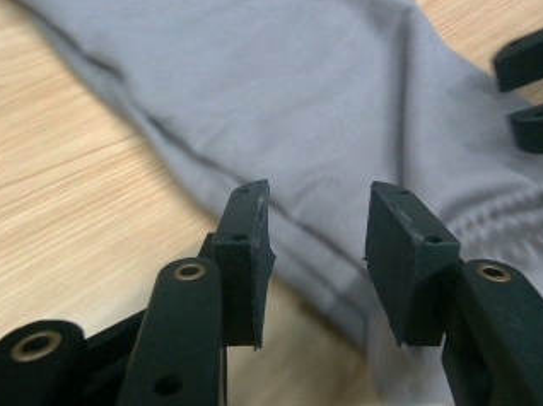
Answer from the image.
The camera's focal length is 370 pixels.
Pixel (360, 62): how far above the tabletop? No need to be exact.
0 cm
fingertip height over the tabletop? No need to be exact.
3 cm
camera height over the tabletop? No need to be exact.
13 cm
